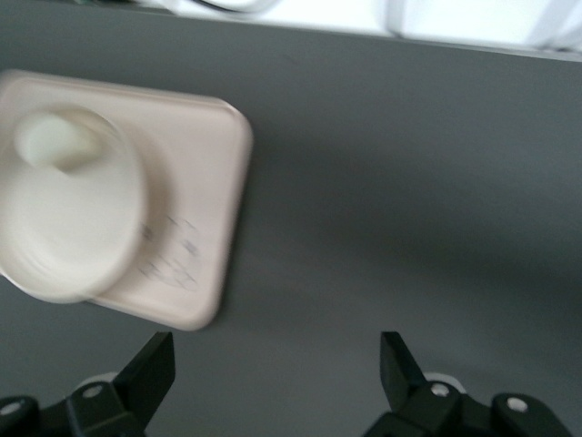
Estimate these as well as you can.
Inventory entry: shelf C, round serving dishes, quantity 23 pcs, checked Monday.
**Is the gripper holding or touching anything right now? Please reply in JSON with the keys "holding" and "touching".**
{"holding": null, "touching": null}

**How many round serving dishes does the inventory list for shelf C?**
23 pcs

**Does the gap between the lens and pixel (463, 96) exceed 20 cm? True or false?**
True.

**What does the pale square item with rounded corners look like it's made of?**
Probably plastic

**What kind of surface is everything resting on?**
A plain, smooth grey surface

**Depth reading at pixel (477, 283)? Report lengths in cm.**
It's roughly 29.6 cm from the lens.

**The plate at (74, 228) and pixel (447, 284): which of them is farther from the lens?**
The plate at (74, 228), it's more distant.

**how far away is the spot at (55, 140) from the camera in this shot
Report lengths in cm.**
I'd say 33.5 cm.

